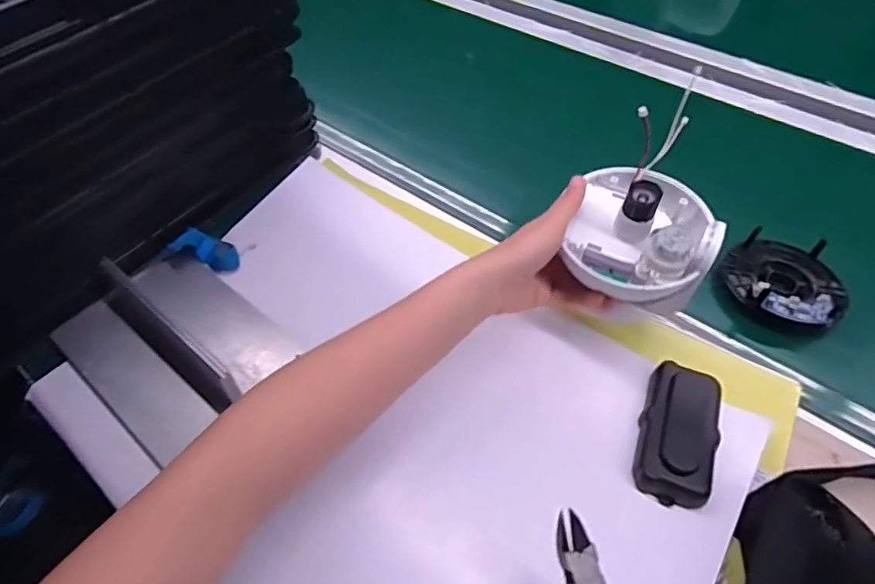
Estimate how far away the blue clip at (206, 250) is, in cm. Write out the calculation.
Opposite edges: (168, 244), (240, 265)
Actual span ~ 7.4 cm
Span in pixels = sqrt((240 - 168)**2 + (265 - 244)**2) = 75 px
Focal length ~ 550 px
Distance from the camera = focal length * actual span / span in pixels = 550 * 7.4 / 75 = 54.3 cm
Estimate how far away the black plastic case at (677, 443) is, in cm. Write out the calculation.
Opposite edges: (690, 368), (665, 505)
Actual span ~ 10.5 cm
Span in pixels = sqrt((690 - 665)**2 + (505 - 368)**2) = 139 px
Distance from the camera = focal length * actual span / span in pixels = 550 * 10.5 / 139 = 41.5 cm
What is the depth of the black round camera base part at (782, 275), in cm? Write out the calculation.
Opposite edges: (718, 283), (843, 283)
Actual span ~ 11.7 cm
Span in pixels = 843 - 718 = 125 px
Distance from the camera = focal length * actual span / span in pixels = 550 * 11.7 / 125 = 51.5 cm
